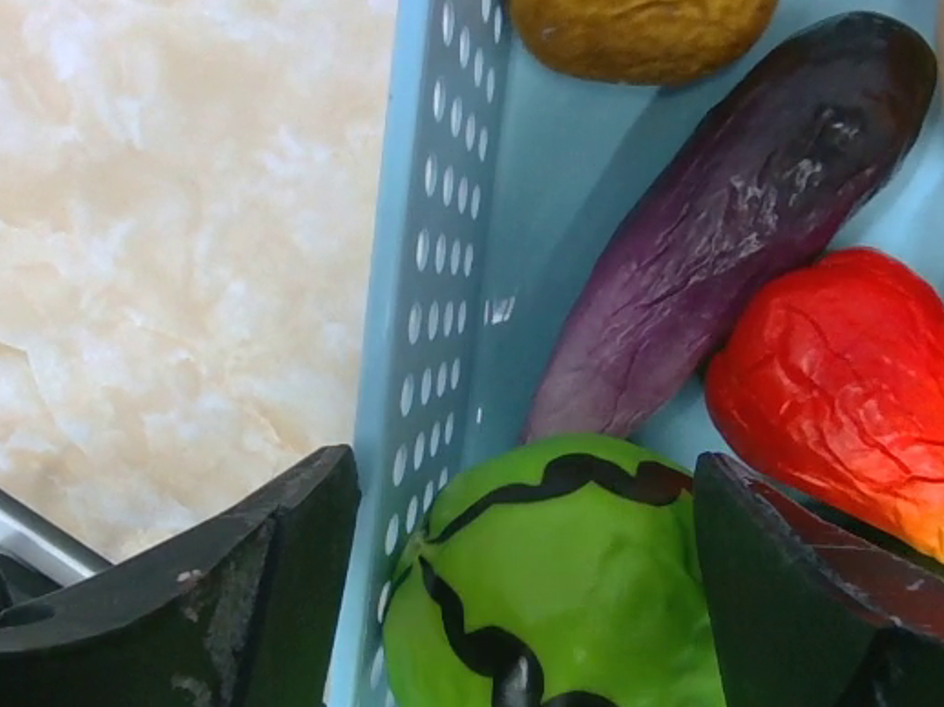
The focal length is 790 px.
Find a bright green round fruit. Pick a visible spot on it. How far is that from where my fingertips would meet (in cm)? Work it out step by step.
Where the fingertips would meet: at (520, 474), depth ≈ 14.9 cm
Bright green round fruit: at (565, 636), depth ≈ 12.0 cm
Ahead = object depth − fingertip depth = 12.0 − 14.9 = -2.9 cm
Right of the fingertips ≈ 0.7 cm
Down from the fingertips ≈ 2.1 cm
Distance = √(ahead² + right² + down²) = √((-2.9)² + 0.7² + 2.1²) = 3.6 cm
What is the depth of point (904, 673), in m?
0.066
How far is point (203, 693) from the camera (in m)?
0.080
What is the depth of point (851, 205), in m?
0.173
